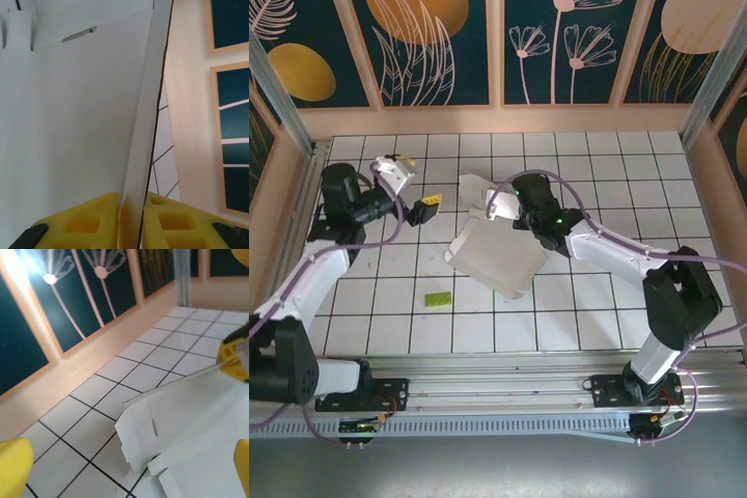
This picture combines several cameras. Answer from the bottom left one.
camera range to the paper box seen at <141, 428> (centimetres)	30
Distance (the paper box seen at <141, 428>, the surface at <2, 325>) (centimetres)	33
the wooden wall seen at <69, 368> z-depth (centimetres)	54
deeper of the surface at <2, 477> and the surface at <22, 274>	surface at <22, 274>
